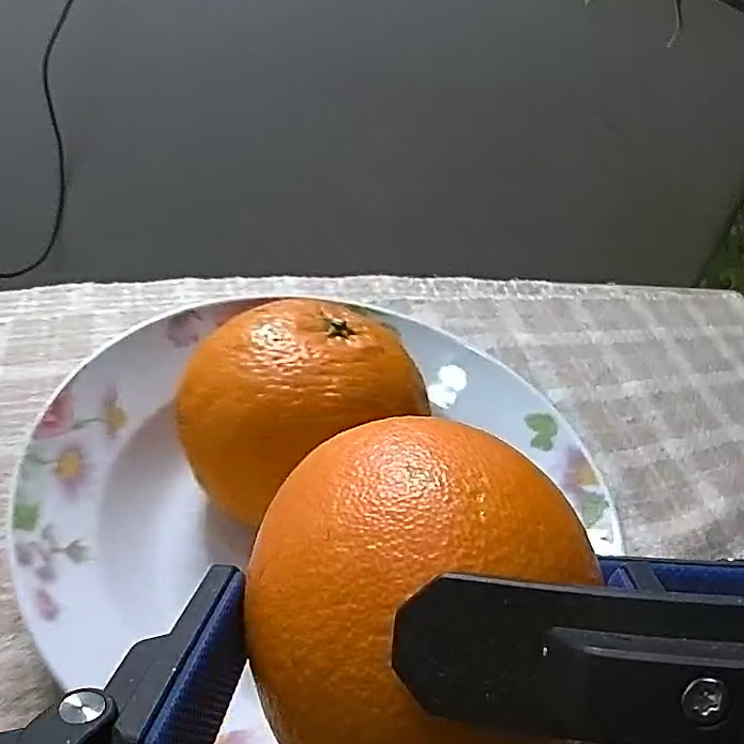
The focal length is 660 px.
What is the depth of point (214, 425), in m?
0.17
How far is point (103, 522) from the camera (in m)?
0.17
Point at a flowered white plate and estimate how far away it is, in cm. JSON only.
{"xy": [116, 534], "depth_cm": 16.8}
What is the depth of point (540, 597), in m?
0.07
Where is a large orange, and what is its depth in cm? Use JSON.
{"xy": [288, 375], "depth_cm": 16.7}
